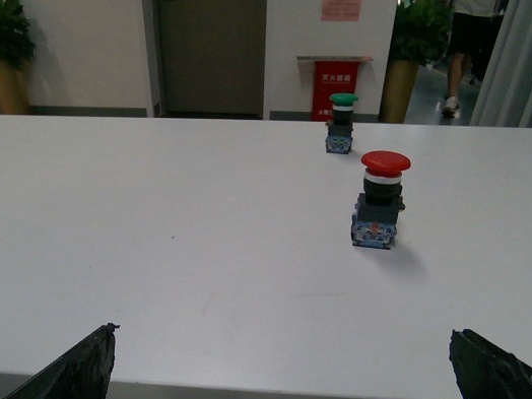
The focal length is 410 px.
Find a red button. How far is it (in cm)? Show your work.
Pixel: (384, 162)
Edges: (363, 163), (410, 163)
Size in pixels = 410 - 363 = 47 px
Actual size: about 3.5 cm
Depth = focal length * actual size / size in pixels = 410 * 3.5 / 47 = 30.5 cm
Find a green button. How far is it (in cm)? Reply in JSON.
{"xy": [341, 98], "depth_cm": 53.7}
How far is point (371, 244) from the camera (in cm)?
34.7
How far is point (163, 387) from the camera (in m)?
0.226
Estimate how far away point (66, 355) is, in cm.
8.4
